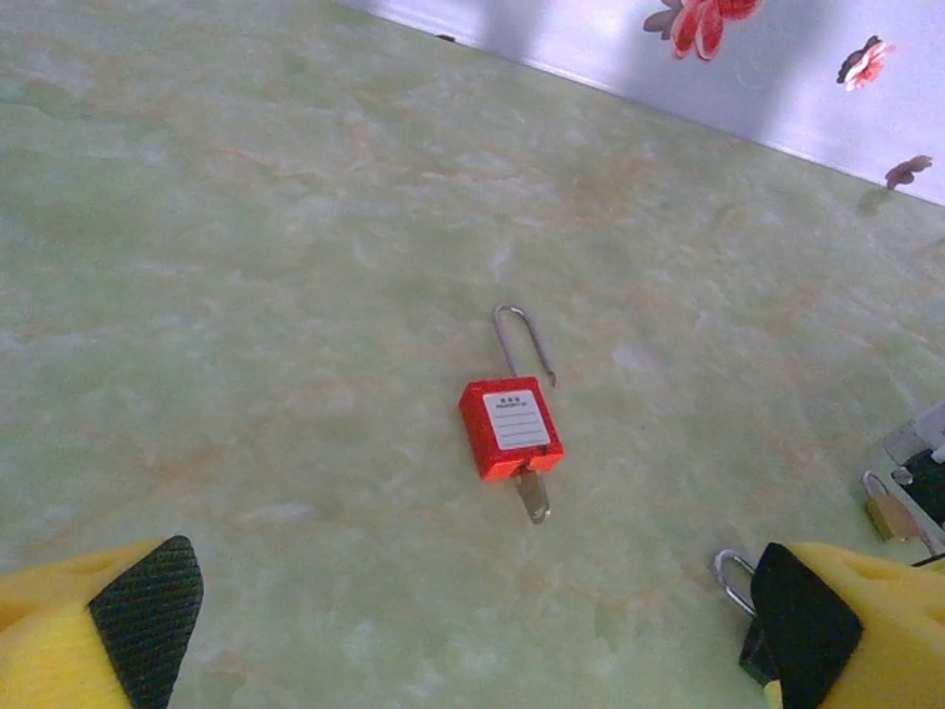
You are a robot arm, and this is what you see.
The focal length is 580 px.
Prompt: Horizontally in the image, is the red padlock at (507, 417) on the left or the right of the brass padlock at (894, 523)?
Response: left

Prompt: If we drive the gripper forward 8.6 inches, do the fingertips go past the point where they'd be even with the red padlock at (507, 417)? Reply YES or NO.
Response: YES

